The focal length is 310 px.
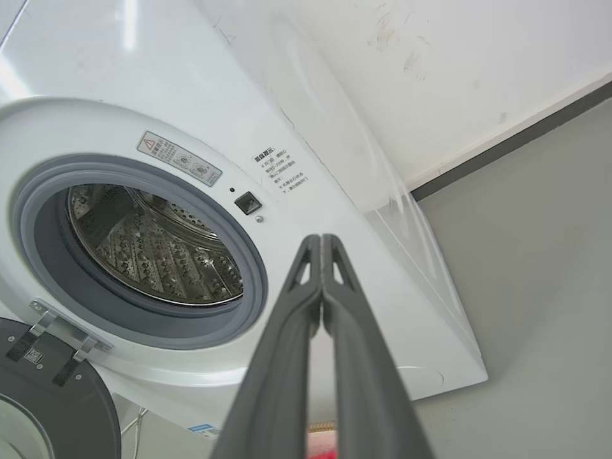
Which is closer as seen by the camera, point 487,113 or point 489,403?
point 489,403

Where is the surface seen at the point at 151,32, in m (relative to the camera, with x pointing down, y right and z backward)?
(-0.154, -0.121, -0.243)

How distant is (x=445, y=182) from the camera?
0.939 metres

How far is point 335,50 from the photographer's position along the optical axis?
778 mm

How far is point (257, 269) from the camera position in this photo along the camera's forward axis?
40.7 cm

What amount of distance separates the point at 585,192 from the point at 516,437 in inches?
20.33

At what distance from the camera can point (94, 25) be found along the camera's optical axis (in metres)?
0.243

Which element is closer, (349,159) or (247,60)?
(247,60)

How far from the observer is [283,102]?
0.936 ft

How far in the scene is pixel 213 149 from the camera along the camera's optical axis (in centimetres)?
29.5

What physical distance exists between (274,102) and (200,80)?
0.063m

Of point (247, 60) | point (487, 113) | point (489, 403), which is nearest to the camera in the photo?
point (247, 60)

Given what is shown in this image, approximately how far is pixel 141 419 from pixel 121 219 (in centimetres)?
84.6

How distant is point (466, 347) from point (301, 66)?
47.5 centimetres

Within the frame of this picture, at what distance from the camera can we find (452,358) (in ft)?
1.514

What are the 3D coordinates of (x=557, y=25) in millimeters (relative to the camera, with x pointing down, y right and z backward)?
(-475, 584, -677)

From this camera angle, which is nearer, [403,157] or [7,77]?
[7,77]

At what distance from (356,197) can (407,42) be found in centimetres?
61.7

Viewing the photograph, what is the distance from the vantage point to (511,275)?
0.621 metres

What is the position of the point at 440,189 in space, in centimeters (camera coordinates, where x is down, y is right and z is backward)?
(-12.4, 41.7, -96.1)

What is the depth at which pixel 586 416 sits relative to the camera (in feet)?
1.300

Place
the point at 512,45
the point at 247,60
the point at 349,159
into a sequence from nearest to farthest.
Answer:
the point at 247,60, the point at 349,159, the point at 512,45

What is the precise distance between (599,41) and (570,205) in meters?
0.419
